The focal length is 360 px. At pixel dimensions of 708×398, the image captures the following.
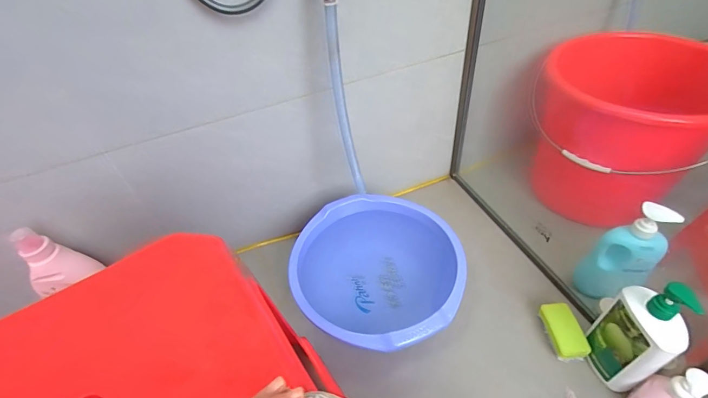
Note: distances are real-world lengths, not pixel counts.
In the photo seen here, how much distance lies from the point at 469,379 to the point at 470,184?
52.9 centimetres

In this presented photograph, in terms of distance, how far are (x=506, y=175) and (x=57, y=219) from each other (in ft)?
3.538

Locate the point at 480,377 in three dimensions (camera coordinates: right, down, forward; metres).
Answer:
(0.250, 0.353, 0.717)

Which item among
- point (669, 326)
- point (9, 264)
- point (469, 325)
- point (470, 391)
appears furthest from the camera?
point (9, 264)

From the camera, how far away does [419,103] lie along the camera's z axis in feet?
2.833

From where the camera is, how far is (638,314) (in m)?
0.567

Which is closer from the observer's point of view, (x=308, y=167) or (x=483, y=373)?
(x=483, y=373)

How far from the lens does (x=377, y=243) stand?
2.770 feet

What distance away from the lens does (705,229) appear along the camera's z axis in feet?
2.363

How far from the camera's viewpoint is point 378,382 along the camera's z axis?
756mm

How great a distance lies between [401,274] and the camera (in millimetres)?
835

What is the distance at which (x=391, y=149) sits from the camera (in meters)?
0.919

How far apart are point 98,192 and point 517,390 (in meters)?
0.885

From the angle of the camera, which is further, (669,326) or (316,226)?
(316,226)

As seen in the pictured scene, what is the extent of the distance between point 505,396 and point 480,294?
20.6 centimetres

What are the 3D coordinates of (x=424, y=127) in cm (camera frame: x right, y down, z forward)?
(18.0, -18.2, 92.3)

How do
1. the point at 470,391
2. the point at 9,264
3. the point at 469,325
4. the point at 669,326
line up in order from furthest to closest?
the point at 9,264
the point at 469,325
the point at 470,391
the point at 669,326

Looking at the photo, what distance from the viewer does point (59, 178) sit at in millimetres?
652

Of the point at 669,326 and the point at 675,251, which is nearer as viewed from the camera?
the point at 669,326

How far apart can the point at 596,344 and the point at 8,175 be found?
3.809 ft

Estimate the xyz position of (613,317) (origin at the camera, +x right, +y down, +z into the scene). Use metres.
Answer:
(0.448, 0.205, 0.625)

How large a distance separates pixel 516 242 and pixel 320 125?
566 mm

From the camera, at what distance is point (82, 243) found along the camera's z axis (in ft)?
2.373
